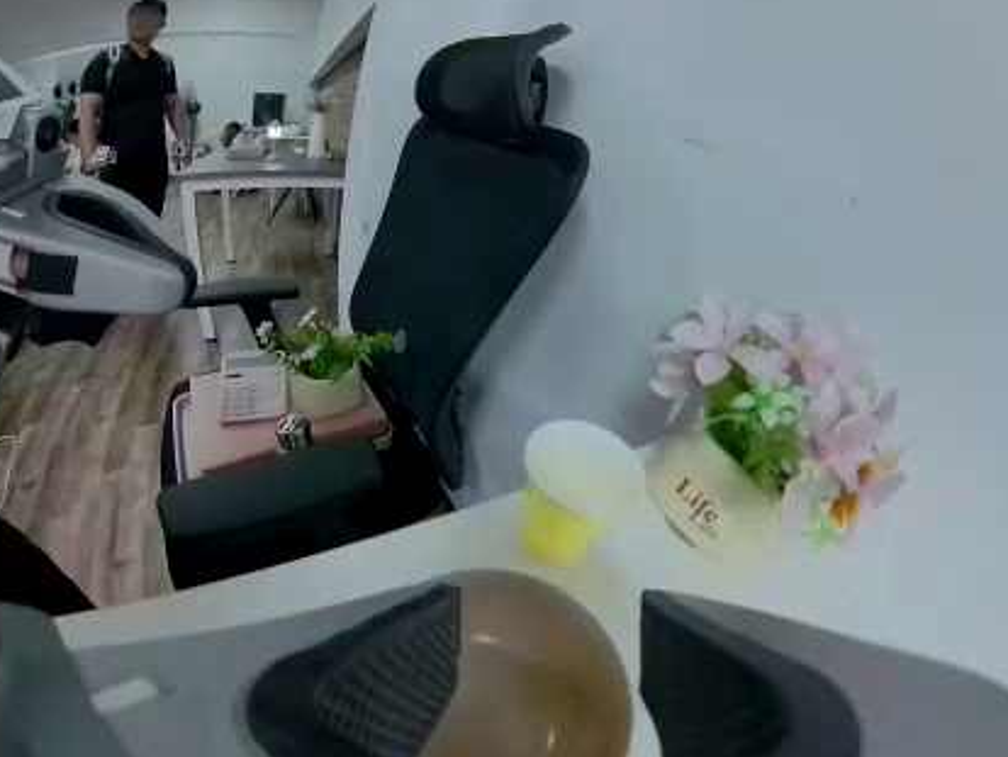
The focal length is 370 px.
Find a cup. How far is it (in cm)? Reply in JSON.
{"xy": [583, 470], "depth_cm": 20.8}
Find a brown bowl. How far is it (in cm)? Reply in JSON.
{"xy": [529, 746], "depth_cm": 14.2}
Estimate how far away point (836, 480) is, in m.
0.178
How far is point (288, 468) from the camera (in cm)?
33.8
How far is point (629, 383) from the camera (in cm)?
45.0
